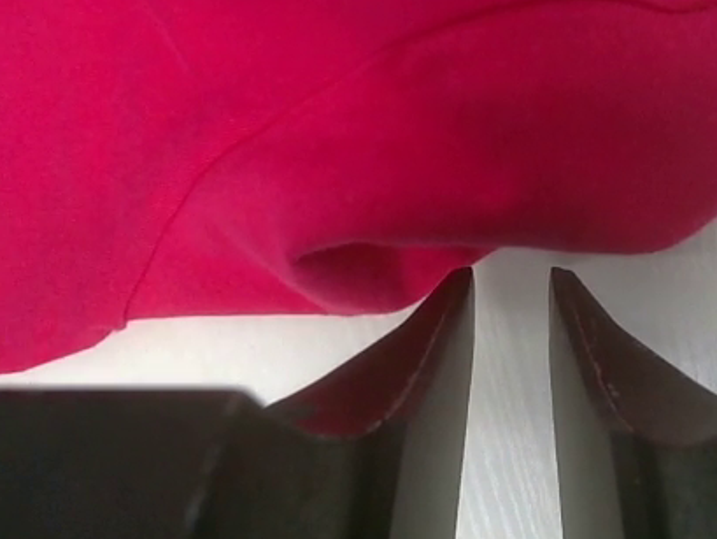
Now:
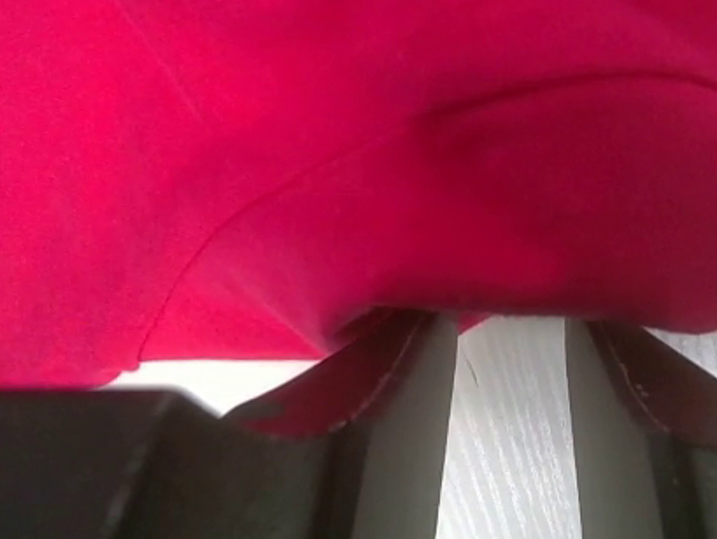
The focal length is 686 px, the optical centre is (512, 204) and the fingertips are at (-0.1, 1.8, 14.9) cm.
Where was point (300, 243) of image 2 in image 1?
[277, 181]
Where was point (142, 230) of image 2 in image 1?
[131, 183]
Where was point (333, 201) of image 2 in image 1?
[308, 137]
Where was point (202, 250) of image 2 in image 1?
[186, 197]
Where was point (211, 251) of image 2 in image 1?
[194, 198]
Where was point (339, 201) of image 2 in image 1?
[313, 136]
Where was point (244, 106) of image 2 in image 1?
[226, 52]
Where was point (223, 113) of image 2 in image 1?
[207, 61]
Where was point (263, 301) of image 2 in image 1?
[244, 246]
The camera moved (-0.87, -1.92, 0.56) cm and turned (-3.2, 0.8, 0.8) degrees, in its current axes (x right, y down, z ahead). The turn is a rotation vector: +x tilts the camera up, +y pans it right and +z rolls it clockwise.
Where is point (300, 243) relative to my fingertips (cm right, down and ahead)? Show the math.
Same point in image 1: (277, 181)
Lens distortion: small
Corrected for the turn = (277, 181) rotated by (3.2, -0.8, -0.8) degrees = (265, 146)
Parallax in y = 146 - 243 = -97 px
Pixels from centre = 146 - 204 = -58 px
Depth = (focal length · move down - pixels from centre · move ahead) / parallax = (686 · (-1.92) - (-58) · 0.56) / (-97) = (-1317.12 - (-32.48)) / (-97) = -1284.64 / (-97) = 13.2 cm
Right of the camera = (x - centre x) · depth / focal length = (300 - 512) · 13.2 / 686 = -4.1 cm
Down from the camera = (y - centre y) · depth / focal length = (243 - 204) · 13.2 / 686 = 0.8 cm
From the fingertips = (right, down, depth) - fingertips = (-4.1, 0.8, 13.2) - (-0.1, 1.8, 14.9) = (-4.0, -1.0, -1.7) cm
Between the fingers? no
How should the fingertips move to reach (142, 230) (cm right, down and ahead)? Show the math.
Same point in image 1: (131, 183)
Lens distortion: small
Corrected for the turn = (131, 183) rotated by (3.2, -0.8, -0.8) degrees = (117, 150)
Parallax in y = 150 - 230 = -80 px
Pixels from centre = 150 - 204 = -54 px
Depth = (focal length · move down - pixels from centre · move ahead) / parallax = (686 · (-1.92) - (-54) · 0.56) / (-80) = (-1317.12 - (-30.24)) / (-80) = -1286.88 / (-80) = 16.1 cm
Right of the camera = (x - centre x) · depth / focal length = (142 - 512) · 16.1 / 686 = -8.7 cm
Down from the camera = (y - centre y) · depth / focal length = (230 - 204) · 16.1 / 686 = 0.6 cm
From the fingertips = (right, down, depth) - fingertips = (-8.7, 0.6, 16.1) - (-0.1, 1.8, 14.9) = (-8.6, -1.2, 1.2) cm
Between the fingers? no
